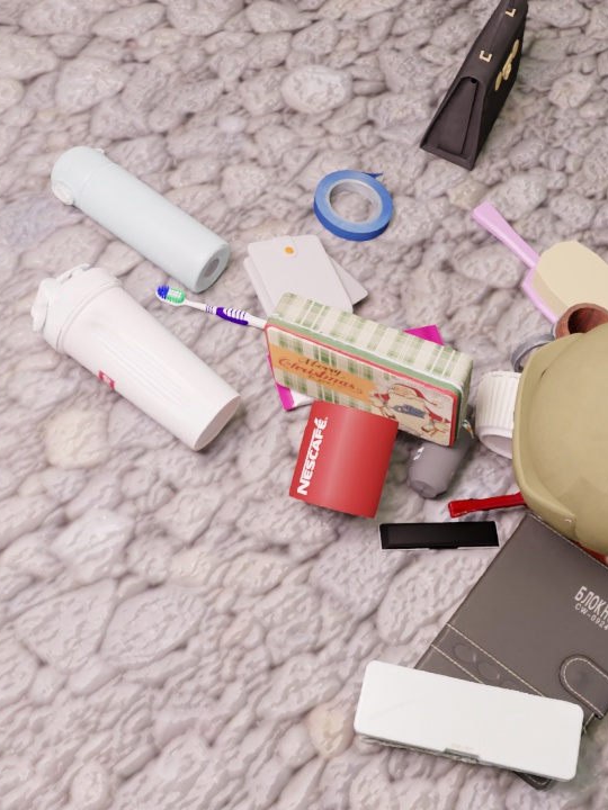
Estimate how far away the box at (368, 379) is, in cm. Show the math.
Opposite edges: (264, 330), (468, 405)
Physical span ≈ 21.4 cm
Span in the image = √((468 − 264)² + (405 − 330)²) = 217 px
Focal length ≈ 1030 px
Distance = focal length × physical span ÷ span in the image = 1030 × 21.4 ÷ 217 = 101.6 cm
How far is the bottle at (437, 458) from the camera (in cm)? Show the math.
Opposite edges: (472, 407), (418, 494)
Physical span ≈ 10.6 cm
Span in the image = √((472 − 418)² + (494 − 407)²) = 102 px
Distance = focal length × physical span ÷ span in the image = 1030 × 10.6 ÷ 102 = 107.0 cm
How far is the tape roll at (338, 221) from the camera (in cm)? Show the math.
Opposite edges: (313, 205), (393, 205)
Physical span ≈ 9.4 cm
Span in the image = 393 − 313 = 80 px
Distance = focal length × physical span ÷ span in the image = 1030 × 9.4 ÷ 80 = 121.0 cm
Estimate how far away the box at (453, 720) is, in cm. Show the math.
Opposite edges: (358, 697), (580, 745)
Physical span ≈ 20.1 cm
Span in the image = √((580 − 358)² + (745 − 697)²) = 227 px
Distance = focal length × physical span ÷ span in the image = 1030 × 20.1 ÷ 227 = 91.2 cm
